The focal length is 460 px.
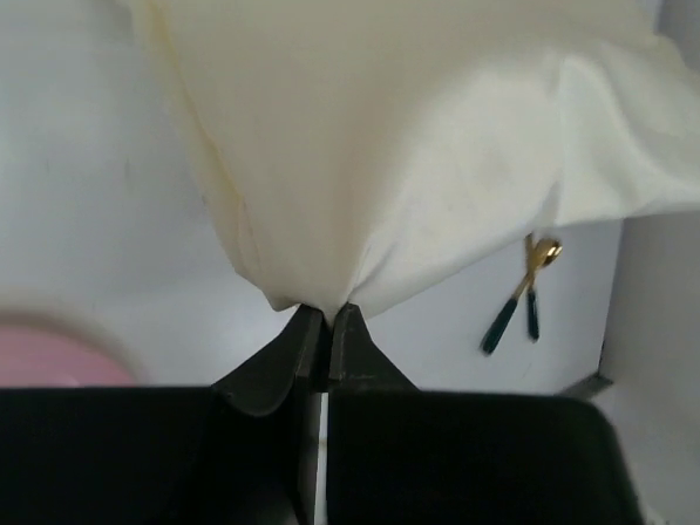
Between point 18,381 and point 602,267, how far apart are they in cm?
76.6

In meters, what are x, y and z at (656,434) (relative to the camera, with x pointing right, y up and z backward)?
(0.549, -0.308, -0.821)

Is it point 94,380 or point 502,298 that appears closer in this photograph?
point 94,380

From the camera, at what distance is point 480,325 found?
57.4 cm

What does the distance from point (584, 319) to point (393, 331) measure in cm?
42.4

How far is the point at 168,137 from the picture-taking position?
309mm

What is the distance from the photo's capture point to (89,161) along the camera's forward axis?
0.936 ft

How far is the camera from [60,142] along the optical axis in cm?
27.4

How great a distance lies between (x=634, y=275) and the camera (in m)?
0.804

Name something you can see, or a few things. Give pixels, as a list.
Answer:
- cloth (407, 140)

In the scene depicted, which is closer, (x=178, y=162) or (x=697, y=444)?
(x=178, y=162)

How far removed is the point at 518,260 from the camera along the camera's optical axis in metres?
0.592

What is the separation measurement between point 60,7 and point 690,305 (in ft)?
2.931

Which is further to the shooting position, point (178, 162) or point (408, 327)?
point (408, 327)

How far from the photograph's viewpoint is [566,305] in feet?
2.286

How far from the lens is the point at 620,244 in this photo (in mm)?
760

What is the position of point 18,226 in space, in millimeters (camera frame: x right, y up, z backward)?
(-199, 21, -272)

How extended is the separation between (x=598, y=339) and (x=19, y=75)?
85.1 cm
